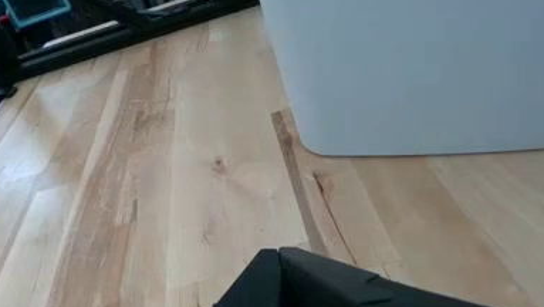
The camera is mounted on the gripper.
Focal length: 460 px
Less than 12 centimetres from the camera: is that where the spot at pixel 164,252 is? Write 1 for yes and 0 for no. 0
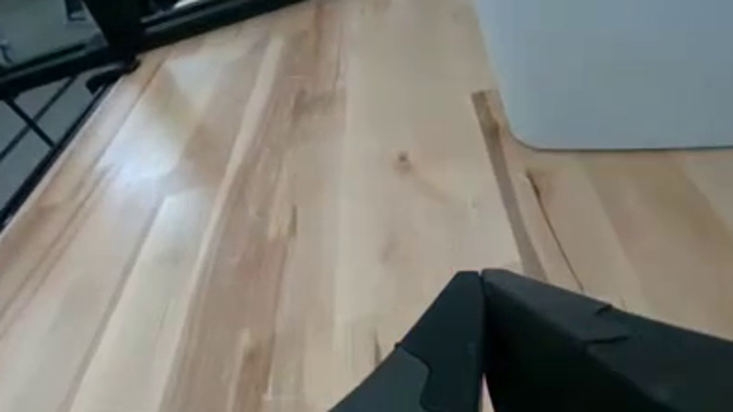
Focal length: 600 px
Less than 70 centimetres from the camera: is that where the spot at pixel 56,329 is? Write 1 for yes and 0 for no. 1
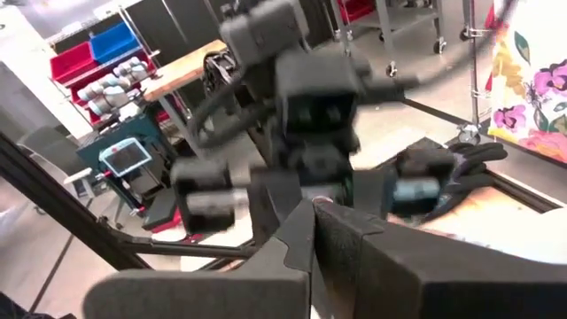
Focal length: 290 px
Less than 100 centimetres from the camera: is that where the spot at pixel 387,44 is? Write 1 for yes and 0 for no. 0
